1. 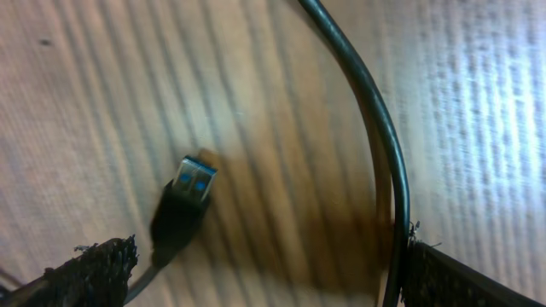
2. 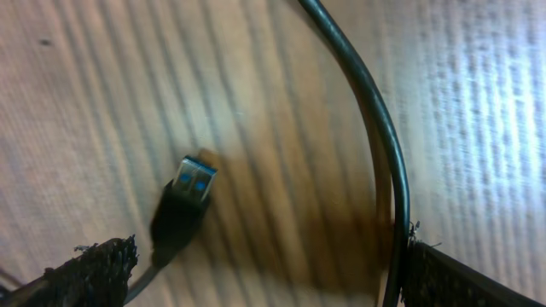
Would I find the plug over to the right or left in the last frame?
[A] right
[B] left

B

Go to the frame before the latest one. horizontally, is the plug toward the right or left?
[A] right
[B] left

B

